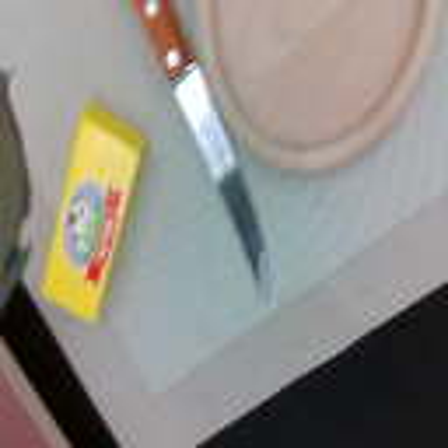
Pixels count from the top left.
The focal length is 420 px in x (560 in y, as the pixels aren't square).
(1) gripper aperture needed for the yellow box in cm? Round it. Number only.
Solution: 4
